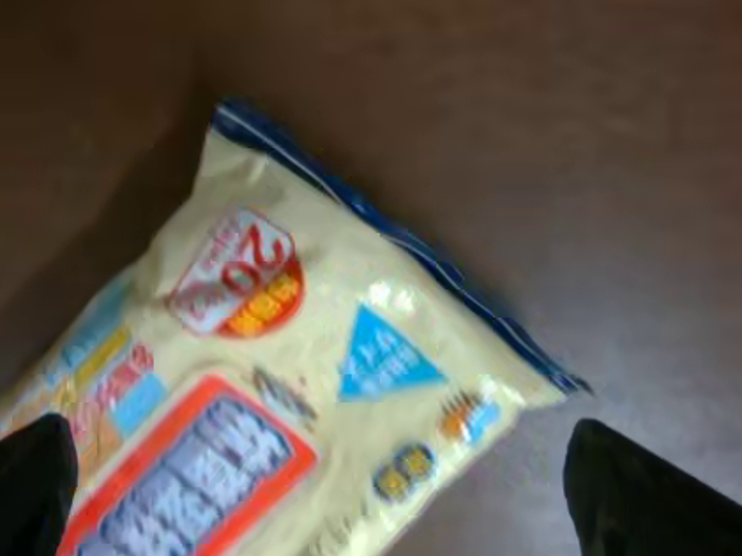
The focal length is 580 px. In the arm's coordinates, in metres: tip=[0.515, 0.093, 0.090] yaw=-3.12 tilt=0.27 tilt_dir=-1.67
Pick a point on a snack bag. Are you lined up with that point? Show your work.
Snack bag: pixel (287, 383)
Where the gripper would land: (311, 337)
Gap right in the image ≈ -0.006 m
Gap up in the image ≈ -0.013 m
Image right, in the arm's axes = (cos(yaw), sin(yaw)) = (cos(-3.12), sin(-3.12)) = (-1.000, -0.022)
Image up, in the arm's axes = (-sin(yaw), cos(yaw)) = (0.022, -1.000)
Move = gap right × image right + gap up × image up = -0.006 × (-1.000, -0.022) + (-0.013) × (0.022, -1.000) = (0.006, 0.013) m
Goal = tip + move = (0.515, 0.093) + (0.006, 0.013) = (0.521, 0.106) m
Length of the move = √(0.006² + 0.013²) = 0.014 m
Lined up (within 0.02 m)? 0.014 < 0.02, so yes
